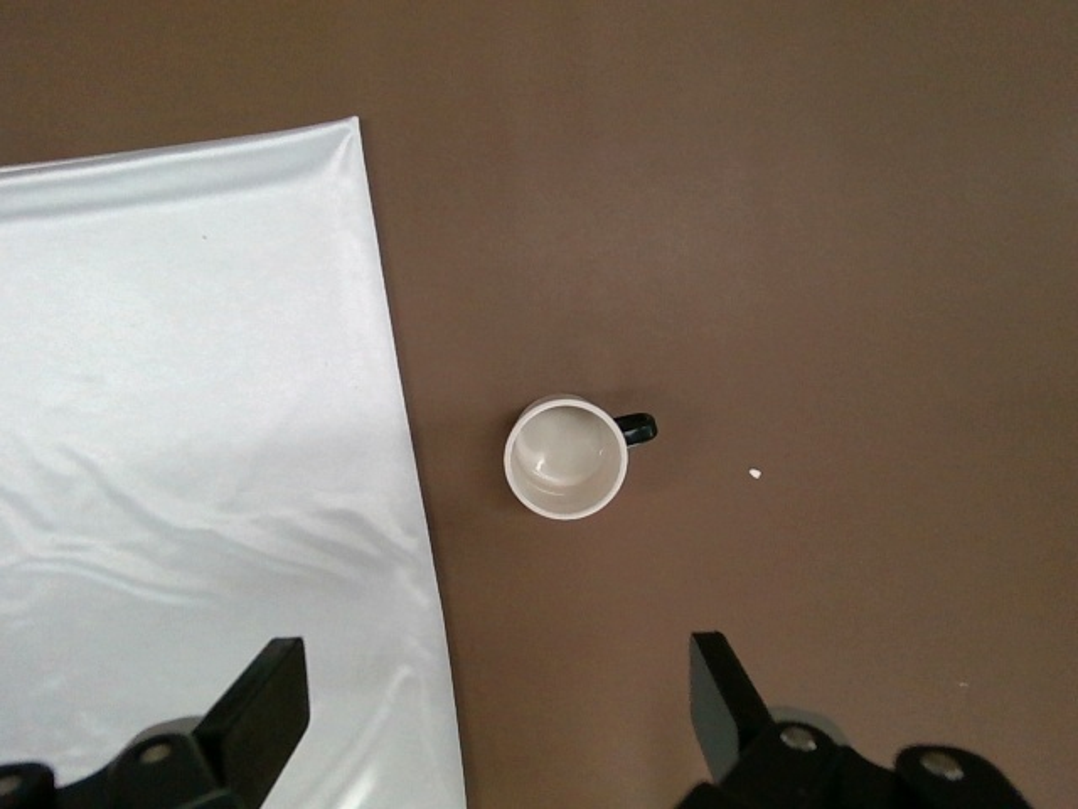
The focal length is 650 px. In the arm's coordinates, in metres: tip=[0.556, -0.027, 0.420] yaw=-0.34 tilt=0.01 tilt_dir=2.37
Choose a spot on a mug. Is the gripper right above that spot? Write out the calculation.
Mug: pixel (566, 455)
Spot straight below the gripper: (530, 423)
Offset right in the picture: about 0.032 m
Offset up in the picture: about -0.030 m
Picture right, in the arm's axes = (cos(yaw), sin(yaw)) = (cos(-0.34), sin(-0.34)) = (0.943, -0.333)
Picture up, in the arm's axes = (-sin(yaw), cos(yaw)) = (0.333, 0.943)
Move = offset right * picture right + offset up * picture up = 0.032 * (0.943, -0.333) + (-0.030) * (0.333, 0.943) = (0.020, -0.039) m
New position = tip + move = (0.556, -0.027) + (0.020, -0.039) = (0.576, -0.066) m
Length of the move = sqrt(0.020^2 + (-0.039)^2) = 0.044 m
Lined up (within 0.02 m)? 0.044 >= 0.02, so no
